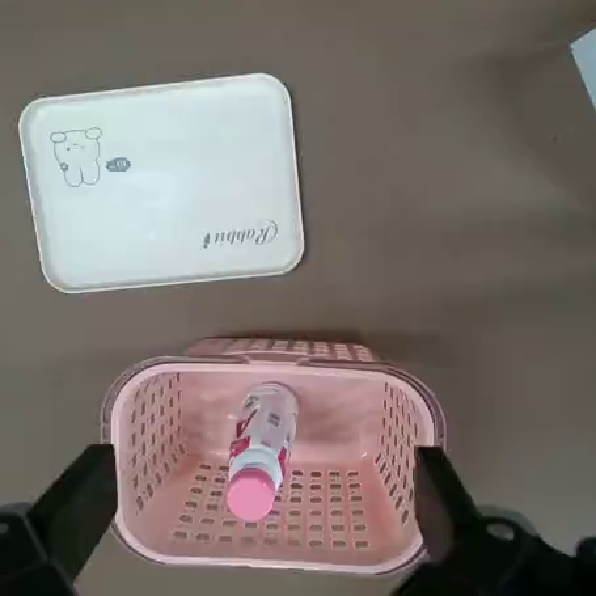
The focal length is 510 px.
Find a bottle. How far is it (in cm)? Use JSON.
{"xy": [257, 453], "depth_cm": 43.9}
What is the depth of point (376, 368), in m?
0.433
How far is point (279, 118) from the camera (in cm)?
56.5
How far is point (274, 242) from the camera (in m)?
0.587
